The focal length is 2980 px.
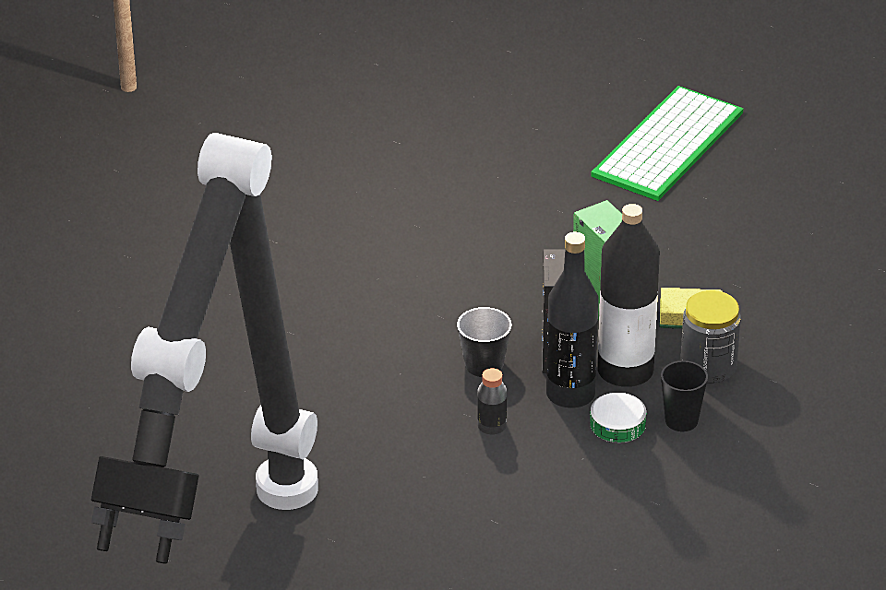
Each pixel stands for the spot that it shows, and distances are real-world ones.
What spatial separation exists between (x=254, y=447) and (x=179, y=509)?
66.3 cm

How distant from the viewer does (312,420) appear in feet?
14.295

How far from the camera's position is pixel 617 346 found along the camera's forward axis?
4575mm

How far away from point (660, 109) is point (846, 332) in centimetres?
65.0

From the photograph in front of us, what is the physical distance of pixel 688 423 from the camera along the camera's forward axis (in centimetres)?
452.8

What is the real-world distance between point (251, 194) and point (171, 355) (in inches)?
9.33

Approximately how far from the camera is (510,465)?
176.48 inches

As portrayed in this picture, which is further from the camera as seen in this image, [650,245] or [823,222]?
[823,222]

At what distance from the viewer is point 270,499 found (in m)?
4.397

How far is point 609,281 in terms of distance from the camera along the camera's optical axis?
4.510m

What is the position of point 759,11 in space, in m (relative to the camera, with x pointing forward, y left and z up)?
(5.444, -0.577, 0.518)

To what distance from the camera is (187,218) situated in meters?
4.964

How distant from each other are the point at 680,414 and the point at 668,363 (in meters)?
0.170

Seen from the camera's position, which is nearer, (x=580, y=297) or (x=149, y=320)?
(x=580, y=297)

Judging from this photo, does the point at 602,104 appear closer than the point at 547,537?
No

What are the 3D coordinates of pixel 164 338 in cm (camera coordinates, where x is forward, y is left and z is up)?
(390.4, 36.5, -5.7)

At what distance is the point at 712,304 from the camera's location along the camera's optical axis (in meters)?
4.584
